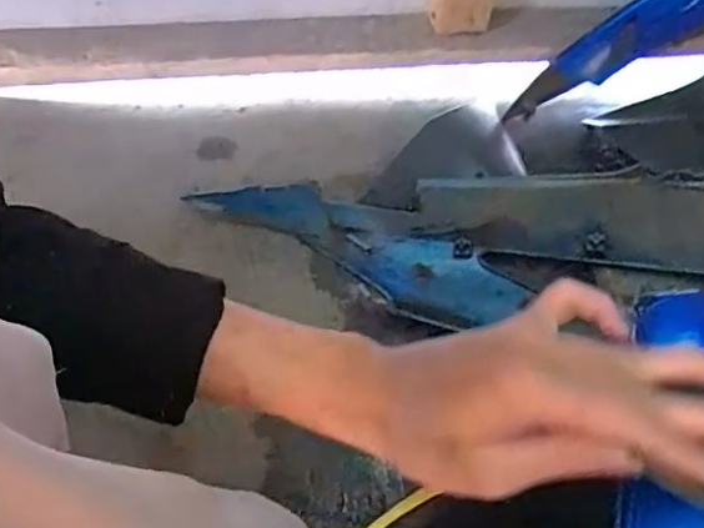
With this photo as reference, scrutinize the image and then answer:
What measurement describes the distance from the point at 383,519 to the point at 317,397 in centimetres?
8.2

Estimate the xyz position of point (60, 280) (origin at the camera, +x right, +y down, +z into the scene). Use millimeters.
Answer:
(-147, 8, 355)

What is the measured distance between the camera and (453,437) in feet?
0.98

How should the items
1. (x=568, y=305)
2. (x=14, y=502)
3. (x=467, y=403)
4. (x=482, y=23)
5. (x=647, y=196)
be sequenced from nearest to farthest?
(x=14, y=502)
(x=467, y=403)
(x=568, y=305)
(x=647, y=196)
(x=482, y=23)

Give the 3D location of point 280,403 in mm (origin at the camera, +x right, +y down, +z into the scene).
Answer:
(-35, 68, 344)

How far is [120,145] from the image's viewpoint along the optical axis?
2.595 feet

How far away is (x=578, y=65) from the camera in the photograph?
0.78m

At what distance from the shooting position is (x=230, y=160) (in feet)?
2.61

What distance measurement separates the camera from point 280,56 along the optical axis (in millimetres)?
757

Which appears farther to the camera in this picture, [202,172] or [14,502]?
[202,172]

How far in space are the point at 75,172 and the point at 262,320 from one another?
1.601 feet

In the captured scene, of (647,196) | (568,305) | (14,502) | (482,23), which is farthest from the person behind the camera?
(482,23)

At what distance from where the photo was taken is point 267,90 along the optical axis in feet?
2.70

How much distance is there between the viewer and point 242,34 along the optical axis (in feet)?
2.51

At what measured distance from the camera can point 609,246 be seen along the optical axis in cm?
71.9

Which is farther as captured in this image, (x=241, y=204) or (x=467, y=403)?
(x=241, y=204)

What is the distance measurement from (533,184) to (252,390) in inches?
18.42

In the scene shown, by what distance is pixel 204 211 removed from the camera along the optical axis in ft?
2.46

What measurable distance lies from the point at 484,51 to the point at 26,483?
71.2cm

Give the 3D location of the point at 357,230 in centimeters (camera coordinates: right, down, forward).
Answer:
(0.6, -3.6, 76.1)

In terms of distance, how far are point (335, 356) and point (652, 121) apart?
24.21 inches

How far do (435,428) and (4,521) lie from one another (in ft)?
0.57

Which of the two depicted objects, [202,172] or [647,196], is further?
[202,172]
